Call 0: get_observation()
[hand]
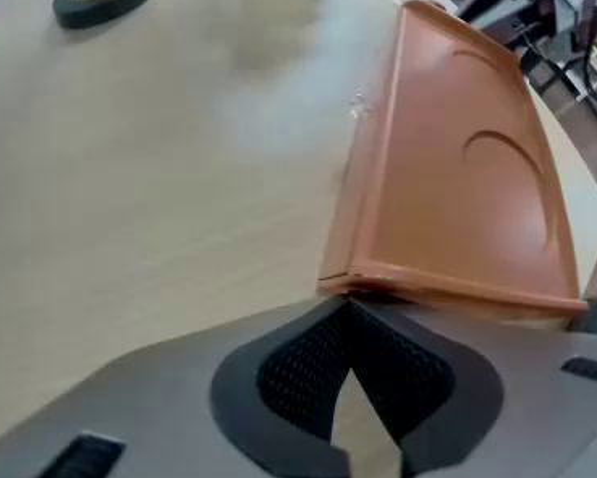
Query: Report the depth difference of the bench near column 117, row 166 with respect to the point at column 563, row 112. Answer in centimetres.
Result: -150.9 cm
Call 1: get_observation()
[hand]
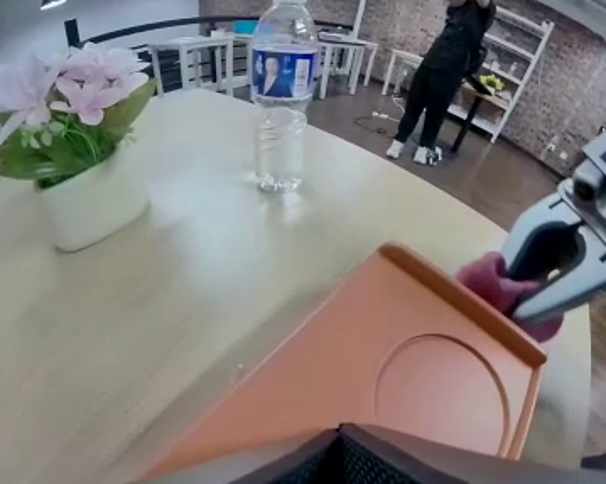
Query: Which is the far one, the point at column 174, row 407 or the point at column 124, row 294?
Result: the point at column 124, row 294
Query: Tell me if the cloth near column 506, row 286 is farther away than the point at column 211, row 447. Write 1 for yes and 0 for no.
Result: 1
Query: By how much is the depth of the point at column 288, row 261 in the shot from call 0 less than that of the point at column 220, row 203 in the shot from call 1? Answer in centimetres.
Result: 15.8 cm
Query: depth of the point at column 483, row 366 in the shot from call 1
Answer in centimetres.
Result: 11.2 cm
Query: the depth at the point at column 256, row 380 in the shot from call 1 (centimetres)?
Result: 11.5 cm
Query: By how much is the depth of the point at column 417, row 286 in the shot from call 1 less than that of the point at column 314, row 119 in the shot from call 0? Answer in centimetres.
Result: 2.9 cm
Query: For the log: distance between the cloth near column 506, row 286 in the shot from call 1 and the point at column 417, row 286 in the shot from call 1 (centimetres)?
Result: 8.3 cm
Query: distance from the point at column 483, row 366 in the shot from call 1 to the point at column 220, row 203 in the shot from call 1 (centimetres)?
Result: 31.0 cm
